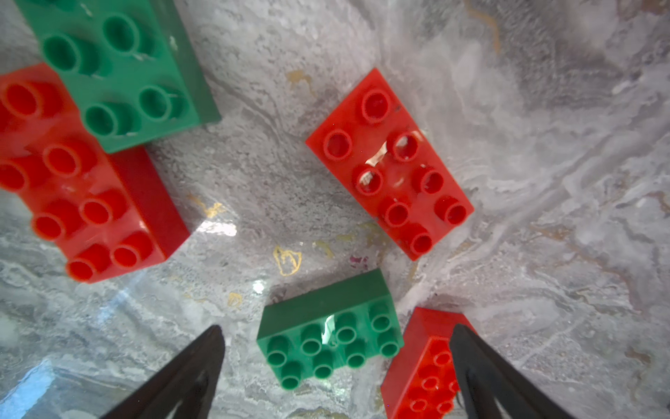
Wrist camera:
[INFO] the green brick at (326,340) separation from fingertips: 1.8 centimeters
